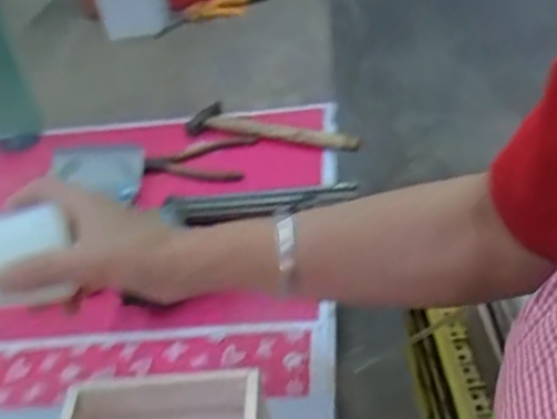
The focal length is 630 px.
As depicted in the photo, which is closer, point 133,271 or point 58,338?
point 133,271

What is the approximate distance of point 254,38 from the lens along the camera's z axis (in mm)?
1066

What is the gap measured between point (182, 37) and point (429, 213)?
854 millimetres

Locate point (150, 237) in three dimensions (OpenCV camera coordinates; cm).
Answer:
(-8.5, 1.9, 41.8)

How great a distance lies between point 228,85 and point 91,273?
0.606 m

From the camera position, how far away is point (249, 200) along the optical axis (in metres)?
0.676

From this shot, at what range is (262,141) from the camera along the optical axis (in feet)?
2.699

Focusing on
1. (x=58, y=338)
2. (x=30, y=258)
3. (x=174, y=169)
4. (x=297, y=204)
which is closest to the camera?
(x=30, y=258)

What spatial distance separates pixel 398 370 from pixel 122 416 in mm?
984

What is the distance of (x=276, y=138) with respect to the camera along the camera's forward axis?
824 millimetres

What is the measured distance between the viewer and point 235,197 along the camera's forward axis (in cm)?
68.1

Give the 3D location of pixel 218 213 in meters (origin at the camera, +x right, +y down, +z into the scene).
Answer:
(-0.064, 0.004, 0.672)

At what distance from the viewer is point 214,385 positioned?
40.3 centimetres

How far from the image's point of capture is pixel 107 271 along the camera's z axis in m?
0.409

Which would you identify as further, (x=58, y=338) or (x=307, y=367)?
(x=58, y=338)

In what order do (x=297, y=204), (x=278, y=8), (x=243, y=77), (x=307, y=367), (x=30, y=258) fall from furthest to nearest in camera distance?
(x=278, y=8)
(x=243, y=77)
(x=297, y=204)
(x=307, y=367)
(x=30, y=258)

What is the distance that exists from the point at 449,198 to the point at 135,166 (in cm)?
51.6

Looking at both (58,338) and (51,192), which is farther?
(58,338)

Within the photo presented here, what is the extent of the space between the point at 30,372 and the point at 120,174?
0.333 m

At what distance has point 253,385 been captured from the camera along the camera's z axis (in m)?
0.390

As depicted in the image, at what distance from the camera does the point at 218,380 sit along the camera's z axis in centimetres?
40.1

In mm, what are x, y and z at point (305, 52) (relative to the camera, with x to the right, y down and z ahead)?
(46, -268, 1073)

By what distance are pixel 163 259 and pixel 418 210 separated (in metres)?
0.173
